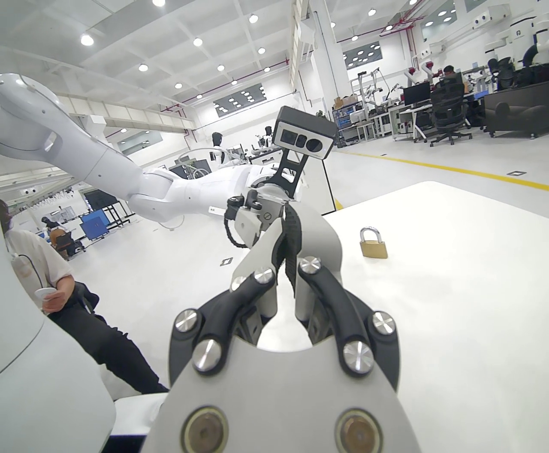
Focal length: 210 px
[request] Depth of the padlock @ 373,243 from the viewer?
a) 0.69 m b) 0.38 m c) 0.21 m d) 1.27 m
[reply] b) 0.38 m
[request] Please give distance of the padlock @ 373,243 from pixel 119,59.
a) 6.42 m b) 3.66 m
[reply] a) 6.42 m
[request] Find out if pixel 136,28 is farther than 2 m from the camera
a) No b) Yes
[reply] b) Yes
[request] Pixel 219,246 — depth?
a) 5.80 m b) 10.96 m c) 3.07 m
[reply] c) 3.07 m
